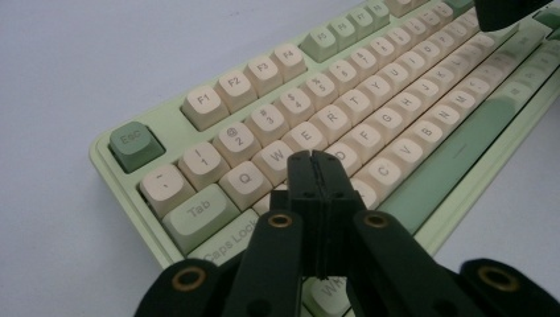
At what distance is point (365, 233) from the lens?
0.06m

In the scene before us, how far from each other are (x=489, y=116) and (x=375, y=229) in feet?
0.47

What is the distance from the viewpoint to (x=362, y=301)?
65 mm

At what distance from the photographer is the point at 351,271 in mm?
72

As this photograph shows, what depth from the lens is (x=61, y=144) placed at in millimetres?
168

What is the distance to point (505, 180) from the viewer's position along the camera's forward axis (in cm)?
17.1

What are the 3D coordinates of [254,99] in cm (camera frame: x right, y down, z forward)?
(-1.4, -3.2, 15.6)

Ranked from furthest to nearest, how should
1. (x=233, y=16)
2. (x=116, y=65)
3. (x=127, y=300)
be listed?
(x=233, y=16)
(x=116, y=65)
(x=127, y=300)

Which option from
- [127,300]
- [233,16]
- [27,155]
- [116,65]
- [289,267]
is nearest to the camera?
[289,267]

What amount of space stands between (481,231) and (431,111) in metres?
0.07

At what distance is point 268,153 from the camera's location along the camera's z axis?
0.440 feet

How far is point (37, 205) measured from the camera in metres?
0.15

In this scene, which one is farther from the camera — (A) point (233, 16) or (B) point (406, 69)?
(A) point (233, 16)

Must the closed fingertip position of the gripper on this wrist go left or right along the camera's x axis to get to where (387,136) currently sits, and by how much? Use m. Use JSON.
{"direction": "right", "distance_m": 0.046}

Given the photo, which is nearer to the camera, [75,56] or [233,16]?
[75,56]

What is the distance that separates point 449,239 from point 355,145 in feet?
0.23

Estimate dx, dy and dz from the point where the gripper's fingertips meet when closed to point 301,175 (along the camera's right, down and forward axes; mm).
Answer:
(-3, -3, -31)

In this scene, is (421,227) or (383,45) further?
(383,45)

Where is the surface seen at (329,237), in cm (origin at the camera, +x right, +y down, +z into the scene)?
(1.3, 2.0, 7.4)

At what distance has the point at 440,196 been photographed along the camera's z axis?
133 mm

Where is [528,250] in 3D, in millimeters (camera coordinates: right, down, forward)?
(129, 47, 148)

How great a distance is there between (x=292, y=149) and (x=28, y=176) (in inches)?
5.73

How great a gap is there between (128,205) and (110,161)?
0.02 m

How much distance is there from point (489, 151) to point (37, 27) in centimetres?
33.2

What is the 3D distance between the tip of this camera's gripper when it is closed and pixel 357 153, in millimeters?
39

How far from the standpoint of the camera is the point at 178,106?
0.15 meters

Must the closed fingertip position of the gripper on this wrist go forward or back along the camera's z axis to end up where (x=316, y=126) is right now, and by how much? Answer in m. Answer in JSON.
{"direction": "forward", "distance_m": 0.034}
